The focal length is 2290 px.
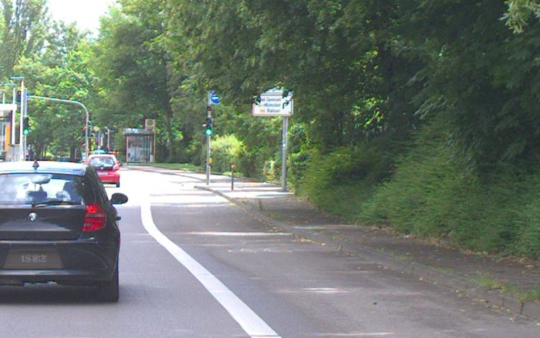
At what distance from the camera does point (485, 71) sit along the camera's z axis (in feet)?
118

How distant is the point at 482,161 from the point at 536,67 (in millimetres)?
9561

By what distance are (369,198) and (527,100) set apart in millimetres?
15039

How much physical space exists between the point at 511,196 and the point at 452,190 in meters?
5.28

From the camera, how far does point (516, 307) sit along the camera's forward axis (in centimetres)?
2293

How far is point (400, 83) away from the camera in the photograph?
56.2 meters

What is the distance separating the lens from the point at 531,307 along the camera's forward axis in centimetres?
2240

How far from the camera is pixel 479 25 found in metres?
35.3

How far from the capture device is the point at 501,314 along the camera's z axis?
22.0 metres

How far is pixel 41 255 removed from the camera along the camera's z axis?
22018mm

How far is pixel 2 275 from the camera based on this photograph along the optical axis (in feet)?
72.1

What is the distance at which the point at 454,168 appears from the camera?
40.1 meters

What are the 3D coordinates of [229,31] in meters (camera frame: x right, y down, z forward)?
(-0.84, -2.81, 47.01)

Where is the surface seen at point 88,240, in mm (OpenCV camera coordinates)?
(-1736, 684, 21866)

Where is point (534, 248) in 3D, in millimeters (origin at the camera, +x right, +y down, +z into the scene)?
(3601, 1077, 31368)
